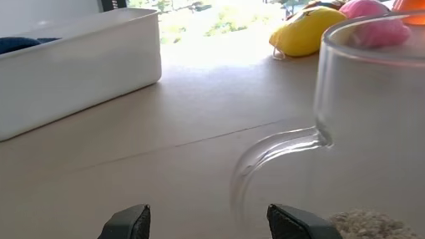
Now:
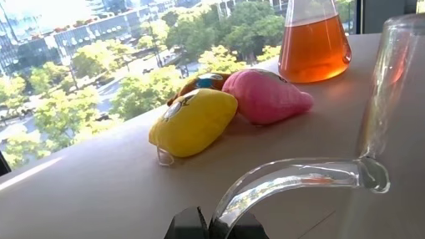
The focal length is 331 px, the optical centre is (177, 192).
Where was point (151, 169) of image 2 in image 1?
[265, 60]
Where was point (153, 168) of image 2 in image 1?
[267, 59]
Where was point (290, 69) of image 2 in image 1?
[401, 9]
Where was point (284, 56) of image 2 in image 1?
out of view
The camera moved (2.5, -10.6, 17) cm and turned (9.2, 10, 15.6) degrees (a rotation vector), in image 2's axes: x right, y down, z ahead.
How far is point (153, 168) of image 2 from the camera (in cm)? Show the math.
In image 1: (267, 59)
Lens distortion: small
Corrected for the turn = (267, 59) rotated by (-9.2, -10, -15.6) degrees = (176, 109)
Disparity in y = 109 - 168 = -59 px
Pixels from centre = 109 - 192 = -83 px
Depth = (focal length × move down - pixels from centre × move ahead) / disparity = (331 × (-10.6) - (-83) × 17) / (-59) = (-3508.6 - (-1411)) / (-59) = -2097.6 / (-59) = 35.6 cm
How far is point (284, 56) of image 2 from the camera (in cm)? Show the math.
In image 1: out of view, so can't triangulate
Depth ≈ 44.5 cm
